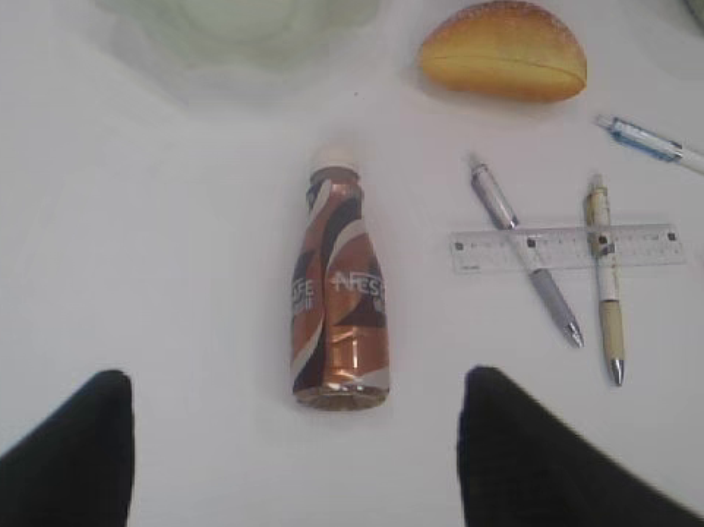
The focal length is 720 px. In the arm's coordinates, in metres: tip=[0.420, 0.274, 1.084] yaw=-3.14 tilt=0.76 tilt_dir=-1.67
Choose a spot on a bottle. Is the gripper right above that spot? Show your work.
Bottle: at (340, 290)
Spot straight below the gripper: (235, 497)
Gap right in the picture ≈ 0.055 m
Gap up in the picture ≈ 0.110 m
Picture right, in the arm's axes = (cos(yaw), sin(yaw)) = (cos(-3.14), sin(-3.14)) = (-1.000, -0.002)
Picture up, in the arm's axes = (-sin(yaw), cos(yaw)) = (0.002, -1.000)
Move = gap right × picture right + gap up × picture up = 0.055 × (-1.000, -0.002) + 0.110 × (0.002, -1.000) = (-0.055, -0.110) m
Goal = tip + move = (0.420, 0.274) + (-0.055, -0.110) = (0.365, 0.164) m
Length of the move = √((-0.055)² + (-0.110)²) = 0.123 m
Lined up (within 0.02 m)? 0.123 ≥ 0.02, so no
